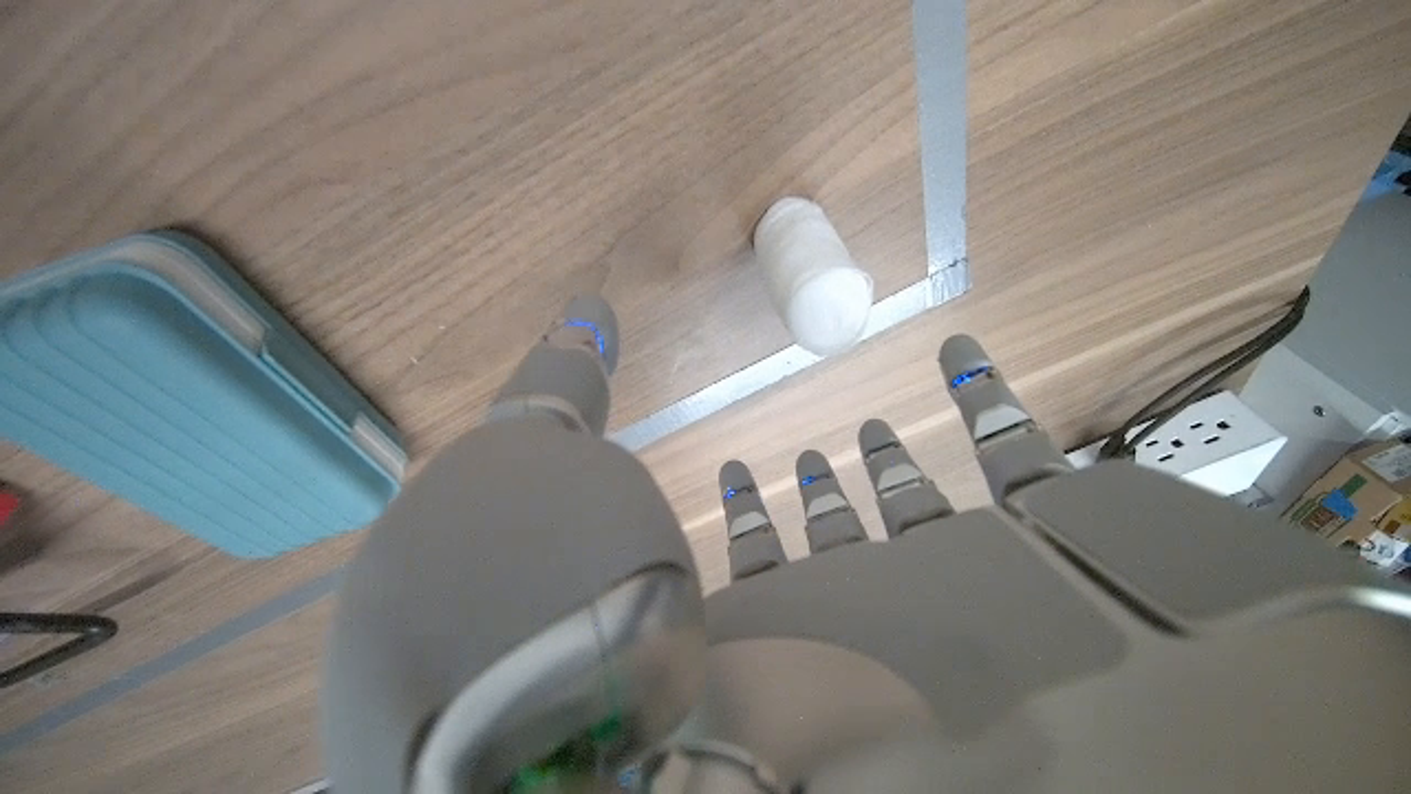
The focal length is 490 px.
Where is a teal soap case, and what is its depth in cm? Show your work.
Position in the image: (179, 420)
Endpoints: (138, 507), (251, 284)
Size in pixels = sqrt((251 - 138)^2 + (507 - 284)^2) = 250 px
True size: about 8.8 cm
Depth = focal length * true size / size in pixels = 490 * 8.8 / 250 = 17.2 cm
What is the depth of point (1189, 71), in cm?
19.4
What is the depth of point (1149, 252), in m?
0.255
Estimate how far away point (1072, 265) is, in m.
0.252
